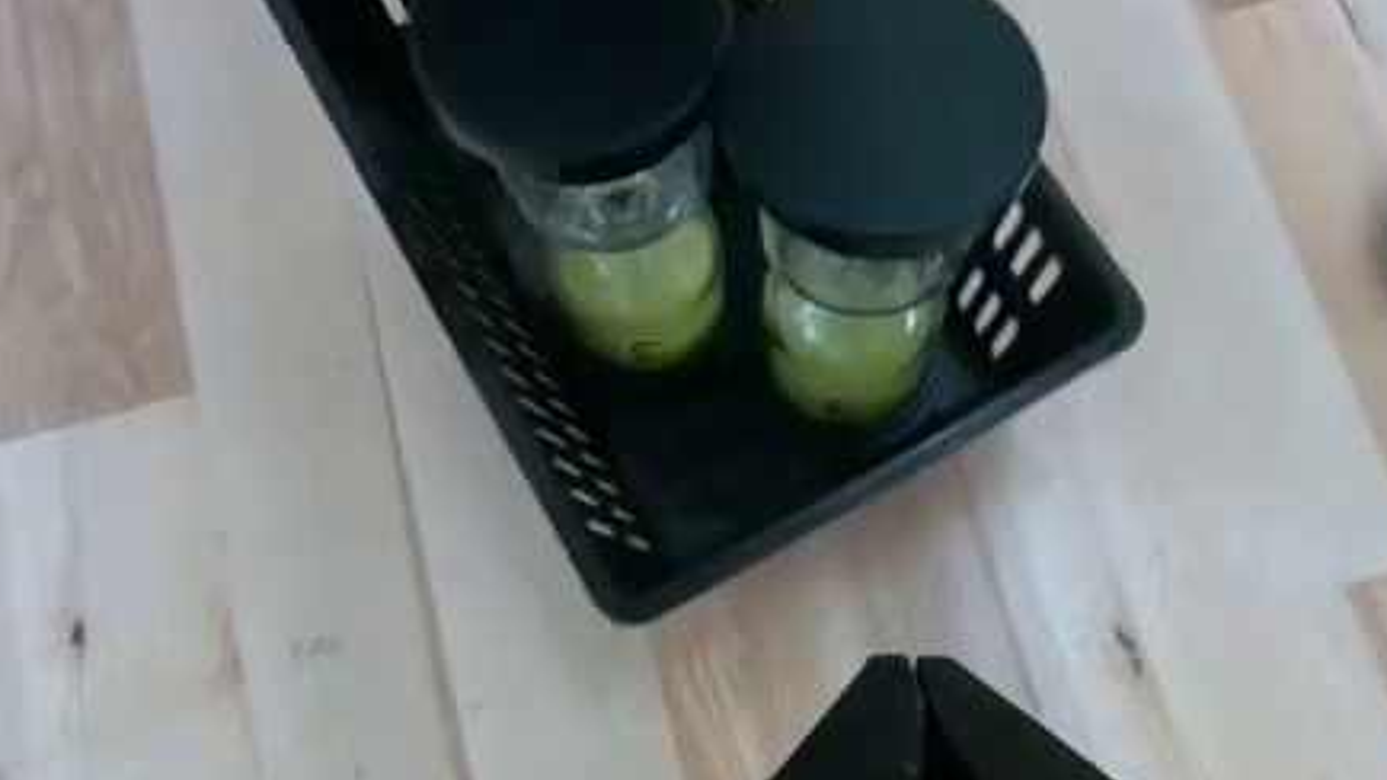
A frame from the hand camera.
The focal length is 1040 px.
Tell me whether the black tray @ (682, 474) has to head closer to the camera or farther from the camera to reach the black disc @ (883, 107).
Closer
Is the black disc too wide to grasp if the fingers open to 100 millimeters? (yes/no)
No
In the photo, compared with the black tray @ (682, 474), is the black disc down or up?
Up
